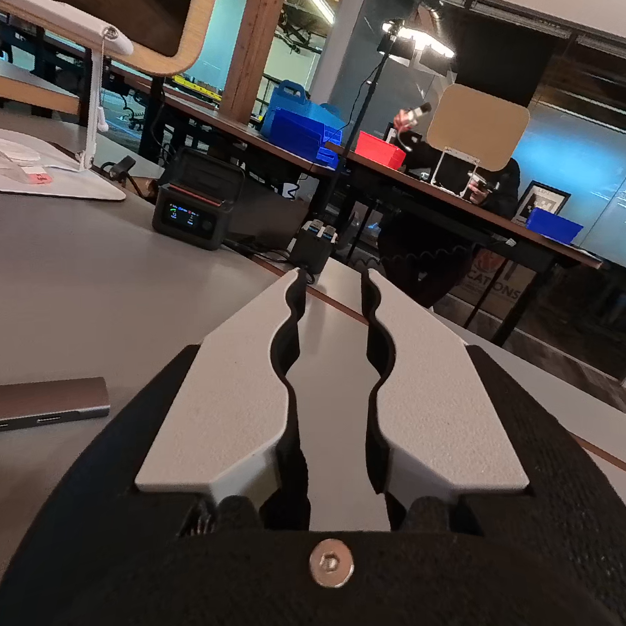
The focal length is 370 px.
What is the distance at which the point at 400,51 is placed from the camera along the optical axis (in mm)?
1405

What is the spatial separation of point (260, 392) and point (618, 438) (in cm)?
48.5

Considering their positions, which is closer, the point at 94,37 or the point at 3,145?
the point at 94,37

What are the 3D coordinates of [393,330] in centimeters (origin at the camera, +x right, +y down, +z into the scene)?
(2.2, 0.5, 9.9)

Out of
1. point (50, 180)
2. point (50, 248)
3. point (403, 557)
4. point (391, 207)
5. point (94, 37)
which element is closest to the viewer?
point (403, 557)

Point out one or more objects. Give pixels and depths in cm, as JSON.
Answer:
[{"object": "grey table", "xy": [59, 293], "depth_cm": 26.4}, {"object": "screen", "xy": [185, 215], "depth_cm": 41.0}]

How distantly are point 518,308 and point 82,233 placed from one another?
1885 mm

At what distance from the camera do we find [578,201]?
309.5cm

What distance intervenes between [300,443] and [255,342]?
0.142 metres

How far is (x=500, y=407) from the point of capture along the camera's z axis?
0.249 feet

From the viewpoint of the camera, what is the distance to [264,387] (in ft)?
0.275

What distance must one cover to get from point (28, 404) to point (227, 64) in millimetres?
4746

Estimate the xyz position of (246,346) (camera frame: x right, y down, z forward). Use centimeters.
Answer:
(-1.7, 0.8, 9.6)

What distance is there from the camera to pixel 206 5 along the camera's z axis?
0.403 metres

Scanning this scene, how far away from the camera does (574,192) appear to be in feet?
10.154

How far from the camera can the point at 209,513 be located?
0.066 m

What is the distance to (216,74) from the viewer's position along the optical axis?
4.047 m
